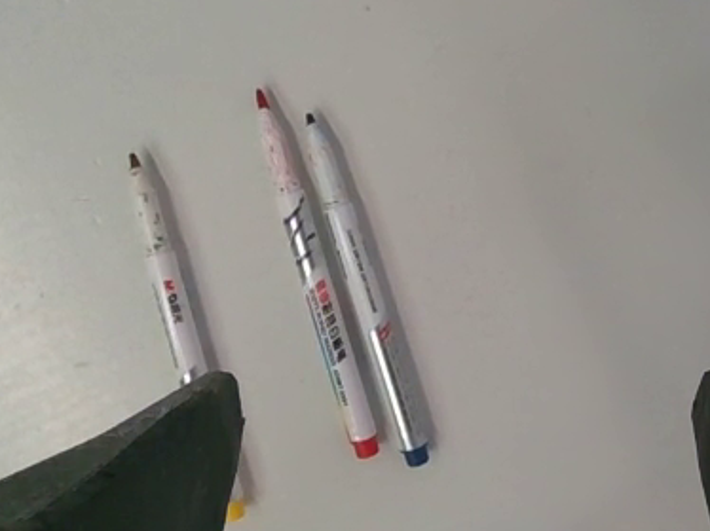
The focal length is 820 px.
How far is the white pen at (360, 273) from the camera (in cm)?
29.4
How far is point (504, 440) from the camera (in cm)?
31.5
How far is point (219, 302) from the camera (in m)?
0.288
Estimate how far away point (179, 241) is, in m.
0.283
